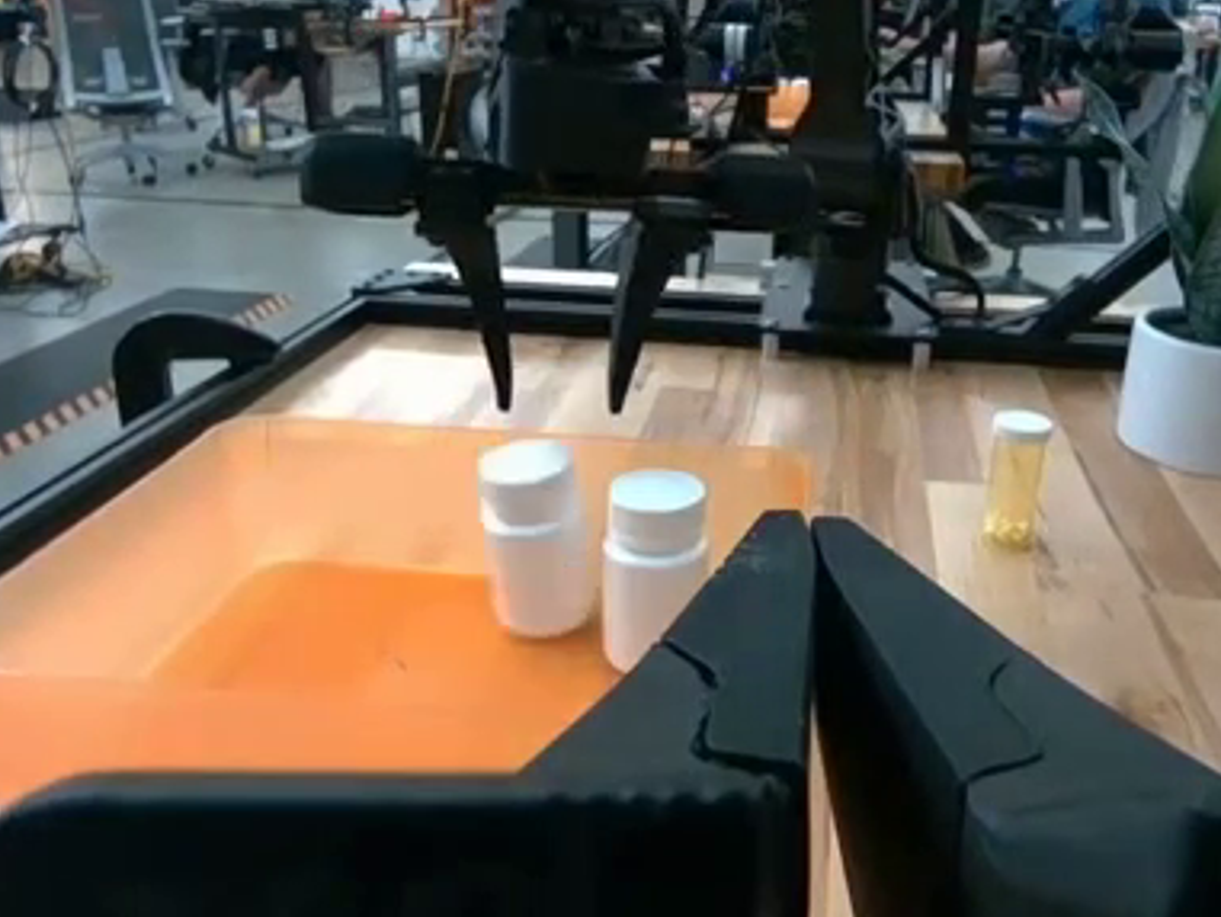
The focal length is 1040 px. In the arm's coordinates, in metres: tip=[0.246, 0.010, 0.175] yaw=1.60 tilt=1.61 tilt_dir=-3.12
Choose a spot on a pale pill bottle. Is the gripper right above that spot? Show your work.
Pale pill bottle: pixel (1023, 431)
Going straight down, the gripper lands: below the picture
Error right in the picture: about 0.134 m
Error up in the picture: about 0.361 m
Picture right, in the arm's axes = (cos(yaw), sin(yaw)) = (cos(1.60), sin(1.60)) = (-0.029, 1.000)
Picture up, in the arm's axes = (-sin(yaw), cos(yaw)) = (-1.000, -0.029)
Move = error right * picture right + error up * picture up = 0.134 * (-0.029, 1.000) + 0.361 * (-1.000, -0.029) = (-0.365, 0.124) m
Goal = tip + move = (0.246, 0.010) + (-0.365, 0.124) = (-0.119, 0.134) m
Length of the move = sqrt((-0.365)^2 + 0.124^2) = 0.385 m
Lined up (within 0.02 m)? 0.385 >= 0.02, so no
